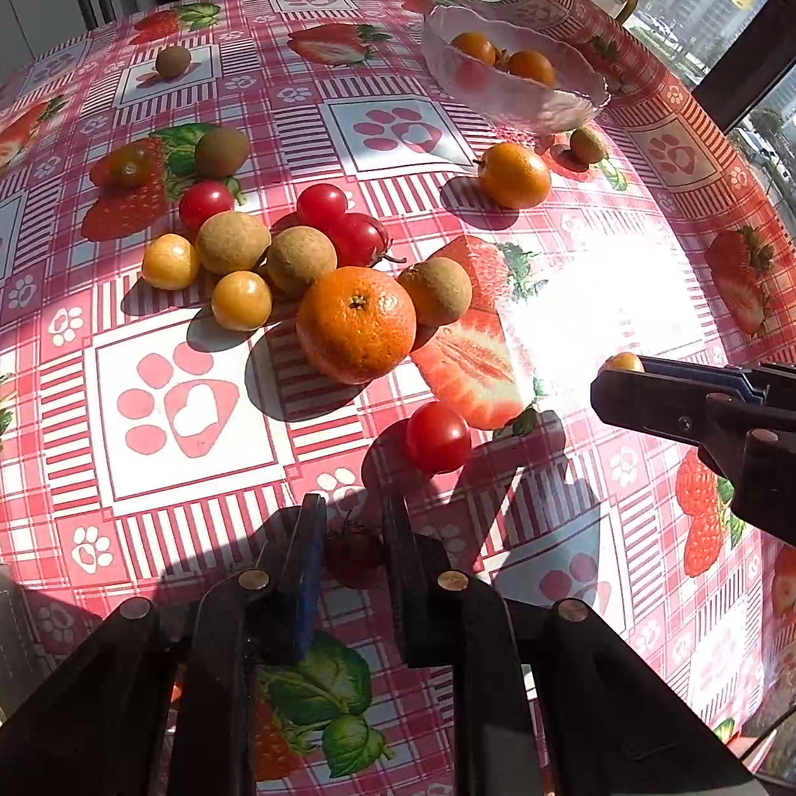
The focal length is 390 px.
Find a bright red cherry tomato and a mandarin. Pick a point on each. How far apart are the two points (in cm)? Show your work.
Bright red cherry tomato: pixel (438, 436), depth ≈ 12.2 cm
Mandarin: pixel (356, 324), depth ≈ 11.3 cm
Offset across the image ≈ 4.3 cm
Depth offset = 12.2 − 11.3 = 0.9 cm
Distance = √(offset across the image² + depth offset²) = √(4.3² + 0.9²) = 4.4 cm
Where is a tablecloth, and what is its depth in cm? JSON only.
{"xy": [186, 409], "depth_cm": 13.3}
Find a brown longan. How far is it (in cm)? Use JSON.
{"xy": [435, 290], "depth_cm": 12.9}
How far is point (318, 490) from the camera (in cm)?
13.2
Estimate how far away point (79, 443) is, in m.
0.125
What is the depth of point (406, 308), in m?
0.119
